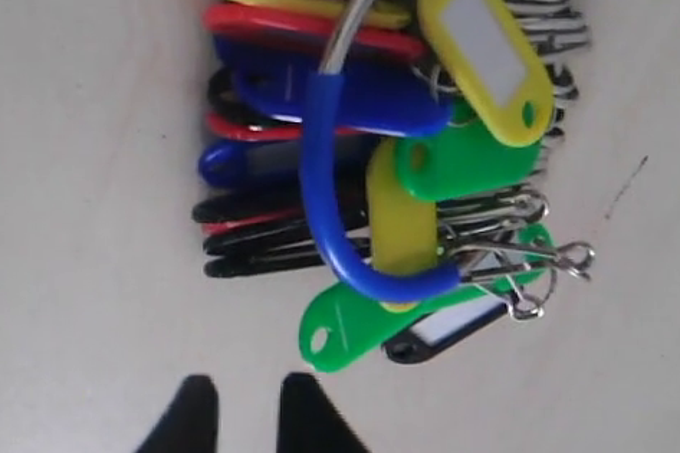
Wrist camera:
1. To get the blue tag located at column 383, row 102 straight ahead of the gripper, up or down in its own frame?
Up.
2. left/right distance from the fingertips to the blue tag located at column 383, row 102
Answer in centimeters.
Right 2.7 centimeters.
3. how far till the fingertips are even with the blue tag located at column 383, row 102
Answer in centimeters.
About 4.2 centimeters.
